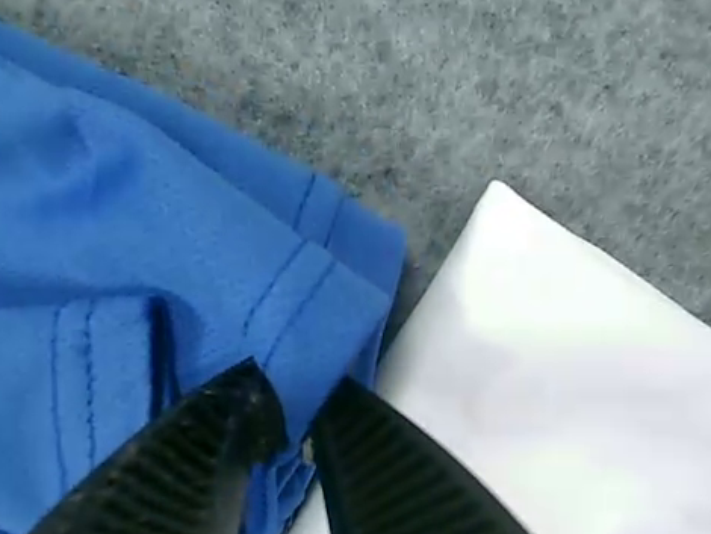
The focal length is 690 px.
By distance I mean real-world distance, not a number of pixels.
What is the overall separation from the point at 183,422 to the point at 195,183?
0.140 feet

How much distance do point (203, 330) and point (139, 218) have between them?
0.93 inches

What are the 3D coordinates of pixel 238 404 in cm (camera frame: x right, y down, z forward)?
(-2.0, 2.4, 11.7)

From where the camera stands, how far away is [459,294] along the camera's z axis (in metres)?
0.150

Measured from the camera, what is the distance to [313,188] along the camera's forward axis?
131 millimetres

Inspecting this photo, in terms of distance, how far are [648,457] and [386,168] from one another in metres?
0.090

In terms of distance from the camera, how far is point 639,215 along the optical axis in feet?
0.527

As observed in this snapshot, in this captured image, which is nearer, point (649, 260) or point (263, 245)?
point (263, 245)

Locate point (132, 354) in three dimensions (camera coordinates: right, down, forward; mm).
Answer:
(-42, 16, 127)

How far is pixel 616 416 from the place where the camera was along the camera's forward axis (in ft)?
0.518

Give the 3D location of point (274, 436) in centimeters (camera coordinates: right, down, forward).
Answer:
(-1.5, 3.1, 12.4)

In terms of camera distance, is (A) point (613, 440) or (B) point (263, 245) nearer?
(B) point (263, 245)

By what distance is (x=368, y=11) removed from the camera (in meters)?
0.143

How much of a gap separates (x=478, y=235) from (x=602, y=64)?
4.5cm

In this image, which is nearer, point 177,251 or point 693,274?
point 177,251

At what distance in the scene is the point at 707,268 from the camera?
0.165 meters

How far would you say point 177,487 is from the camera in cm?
9.7

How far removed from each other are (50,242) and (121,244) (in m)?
0.013

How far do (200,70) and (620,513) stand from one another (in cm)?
14.0

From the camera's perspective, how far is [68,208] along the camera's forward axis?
12.5 cm

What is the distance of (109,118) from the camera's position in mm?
121
